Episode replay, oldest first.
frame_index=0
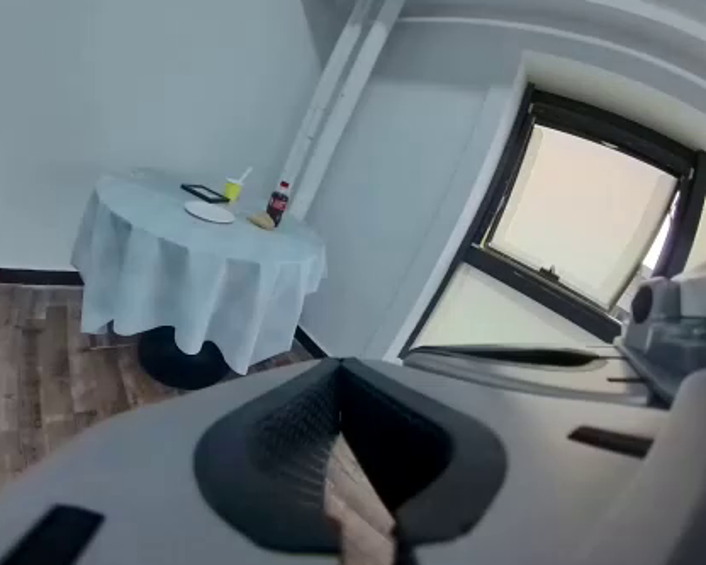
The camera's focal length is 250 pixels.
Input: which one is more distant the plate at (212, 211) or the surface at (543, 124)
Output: the surface at (543, 124)
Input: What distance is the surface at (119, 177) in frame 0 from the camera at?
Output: 57.0 cm
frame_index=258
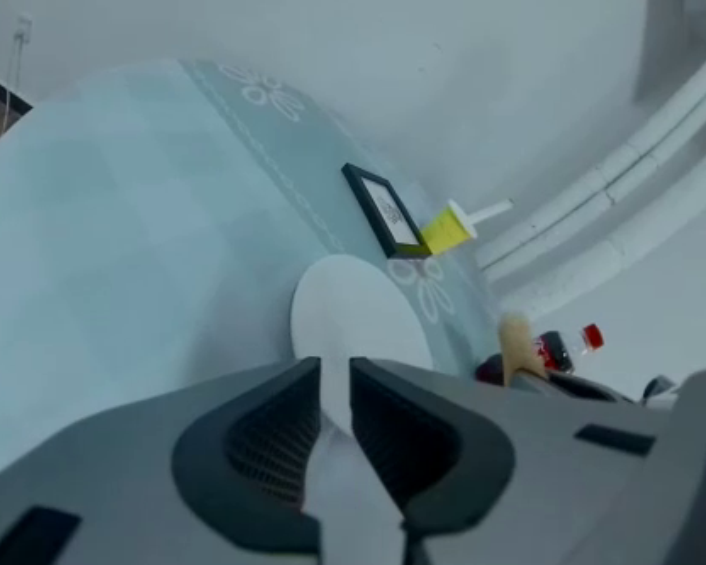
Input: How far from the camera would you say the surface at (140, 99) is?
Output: 14.3 cm
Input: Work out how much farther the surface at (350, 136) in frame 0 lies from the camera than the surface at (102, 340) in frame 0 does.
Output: 35.8 cm
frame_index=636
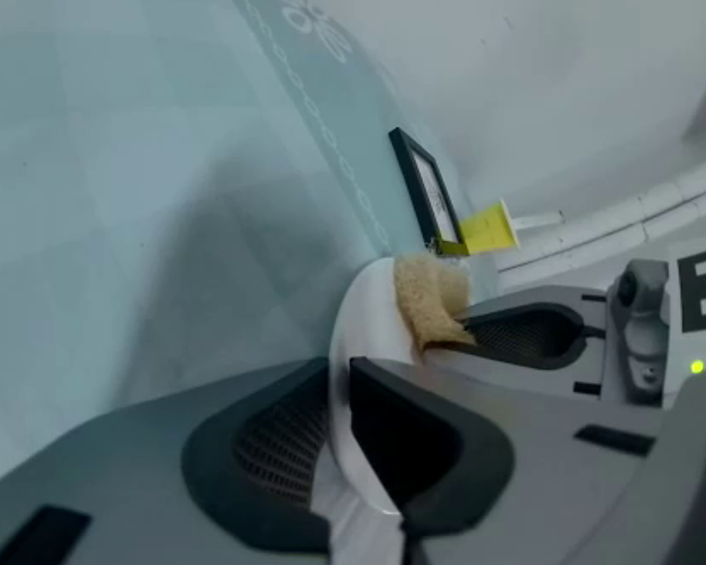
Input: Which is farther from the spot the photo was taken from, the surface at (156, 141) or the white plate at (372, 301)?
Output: the white plate at (372, 301)
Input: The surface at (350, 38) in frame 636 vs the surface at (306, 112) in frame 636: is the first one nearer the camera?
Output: no
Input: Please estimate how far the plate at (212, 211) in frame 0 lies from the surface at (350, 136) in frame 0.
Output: 85.2 cm
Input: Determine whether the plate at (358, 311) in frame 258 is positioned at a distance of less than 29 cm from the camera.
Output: yes
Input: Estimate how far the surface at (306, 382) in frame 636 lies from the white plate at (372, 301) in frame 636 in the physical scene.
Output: 6.4 cm
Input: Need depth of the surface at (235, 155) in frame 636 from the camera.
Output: 10.1 cm
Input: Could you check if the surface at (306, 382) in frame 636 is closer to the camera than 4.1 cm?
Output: no
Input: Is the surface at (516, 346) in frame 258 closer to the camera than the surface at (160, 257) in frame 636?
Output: no
